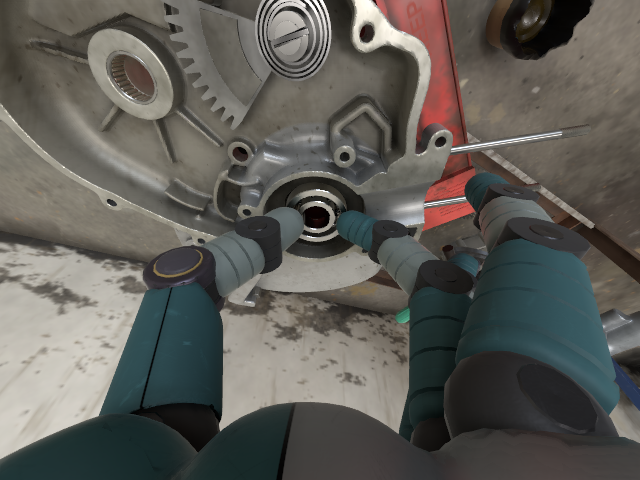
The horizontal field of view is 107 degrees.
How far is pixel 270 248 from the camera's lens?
0.162 m

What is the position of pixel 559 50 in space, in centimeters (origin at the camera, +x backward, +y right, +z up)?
(-34.0, 34.4, 27.2)

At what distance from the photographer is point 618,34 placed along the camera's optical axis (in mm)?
328

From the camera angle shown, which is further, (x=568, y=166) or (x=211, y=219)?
(x=568, y=166)

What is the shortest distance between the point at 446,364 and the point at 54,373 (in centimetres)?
68.1

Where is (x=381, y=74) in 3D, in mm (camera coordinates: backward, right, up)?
(-163, 42, 114)

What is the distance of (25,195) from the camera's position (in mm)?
511

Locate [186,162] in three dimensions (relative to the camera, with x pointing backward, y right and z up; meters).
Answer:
(-0.207, -0.117, 0.068)

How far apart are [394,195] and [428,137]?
0.052 metres

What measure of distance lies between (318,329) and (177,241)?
453 mm

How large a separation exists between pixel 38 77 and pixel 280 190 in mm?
176

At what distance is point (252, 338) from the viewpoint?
2.010 ft

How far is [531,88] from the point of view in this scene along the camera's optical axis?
0.372 metres

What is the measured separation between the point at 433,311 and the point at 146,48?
21.8cm

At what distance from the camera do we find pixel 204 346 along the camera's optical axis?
0.308 feet

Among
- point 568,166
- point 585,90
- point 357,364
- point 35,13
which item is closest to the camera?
point 35,13

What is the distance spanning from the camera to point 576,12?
0.264 metres

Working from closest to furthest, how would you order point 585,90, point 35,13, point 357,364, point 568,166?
point 35,13, point 585,90, point 568,166, point 357,364

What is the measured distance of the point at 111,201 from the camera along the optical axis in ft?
0.648

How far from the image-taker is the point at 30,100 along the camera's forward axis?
160mm

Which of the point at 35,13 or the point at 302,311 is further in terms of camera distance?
the point at 302,311

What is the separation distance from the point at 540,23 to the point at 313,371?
74.4 centimetres

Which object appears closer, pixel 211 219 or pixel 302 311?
pixel 211 219
